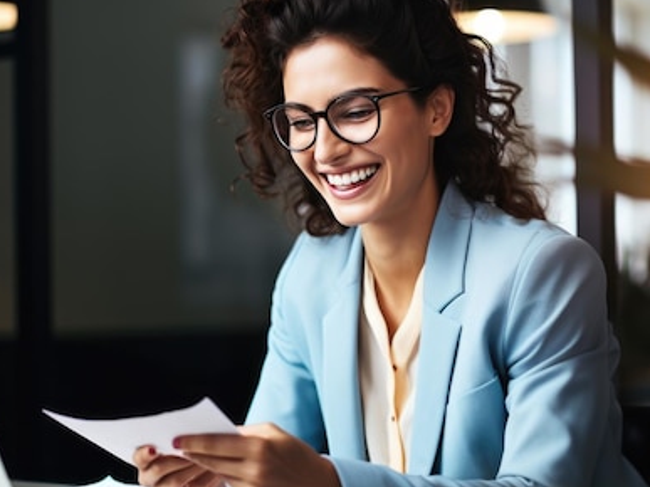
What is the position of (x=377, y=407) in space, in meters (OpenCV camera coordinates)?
(0.07, 0.22, 1.76)

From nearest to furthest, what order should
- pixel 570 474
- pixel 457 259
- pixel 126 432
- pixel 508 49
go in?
1. pixel 126 432
2. pixel 570 474
3. pixel 457 259
4. pixel 508 49

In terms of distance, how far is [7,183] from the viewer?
5.58m

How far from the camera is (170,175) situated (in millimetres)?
6421

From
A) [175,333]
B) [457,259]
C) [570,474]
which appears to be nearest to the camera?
[570,474]

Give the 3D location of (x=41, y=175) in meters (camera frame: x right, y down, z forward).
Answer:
(-0.87, -0.21, 3.97)

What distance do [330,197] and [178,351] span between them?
4.05m

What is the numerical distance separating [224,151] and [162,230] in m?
0.50

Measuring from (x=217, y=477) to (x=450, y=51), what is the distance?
2.49 ft

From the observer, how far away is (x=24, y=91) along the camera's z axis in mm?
3943

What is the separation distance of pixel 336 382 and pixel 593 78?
0.80 m

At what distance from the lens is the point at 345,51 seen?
1.72 m

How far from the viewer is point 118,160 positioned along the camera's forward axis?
626cm

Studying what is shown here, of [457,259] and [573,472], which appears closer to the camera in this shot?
[573,472]

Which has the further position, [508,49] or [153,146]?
[153,146]

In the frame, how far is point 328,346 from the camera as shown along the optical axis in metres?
1.75

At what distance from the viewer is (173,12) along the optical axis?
21.1 feet

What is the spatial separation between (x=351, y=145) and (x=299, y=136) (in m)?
0.08

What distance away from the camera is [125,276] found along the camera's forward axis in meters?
6.23

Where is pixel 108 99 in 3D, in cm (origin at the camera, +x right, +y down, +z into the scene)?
(-104, -69, 619)

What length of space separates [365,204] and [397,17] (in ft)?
0.85

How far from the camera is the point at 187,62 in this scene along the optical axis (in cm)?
642

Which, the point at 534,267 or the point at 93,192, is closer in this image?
the point at 534,267
